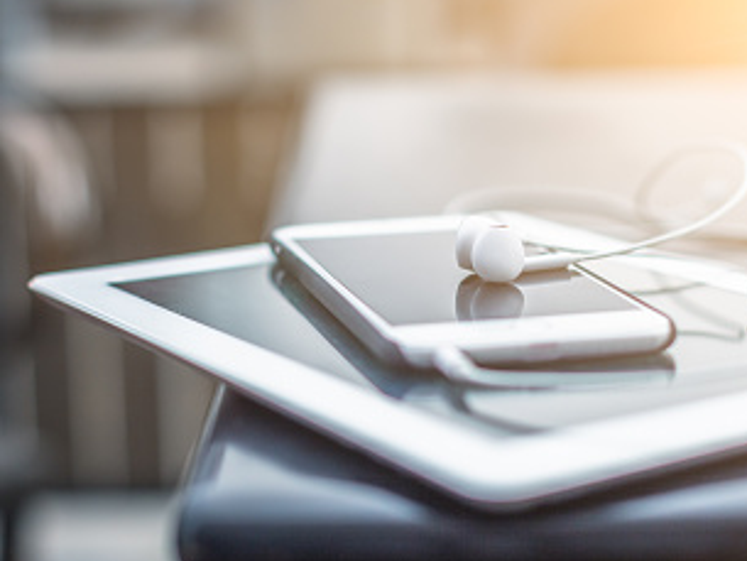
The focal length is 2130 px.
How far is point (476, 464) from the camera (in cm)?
45.5
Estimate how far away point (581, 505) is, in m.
0.462
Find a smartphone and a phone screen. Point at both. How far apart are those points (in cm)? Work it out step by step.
Smartphone: at (459, 304), depth ≈ 53.9 cm
Phone screen: at (449, 287), depth ≈ 55.6 cm
Difference across the image ≈ 0.5 cm
Depth difference = 55.6 - 53.9 = 1.7 cm
Distance = √(difference across the image² + depth difference²) = √(0.5² + 1.7²) = 1.8 cm
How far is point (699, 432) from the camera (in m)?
0.472
